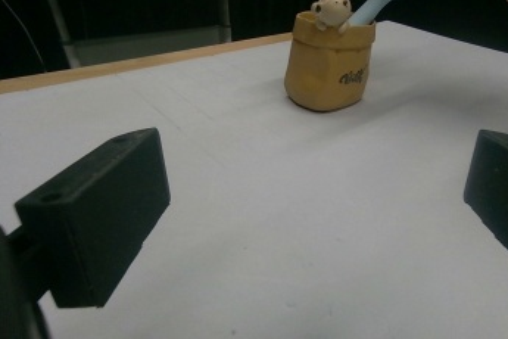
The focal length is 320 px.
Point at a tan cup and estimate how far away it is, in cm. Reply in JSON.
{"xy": [327, 72], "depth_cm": 28.2}
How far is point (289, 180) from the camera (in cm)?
22.1
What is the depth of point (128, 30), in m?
1.505
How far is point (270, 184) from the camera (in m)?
0.216
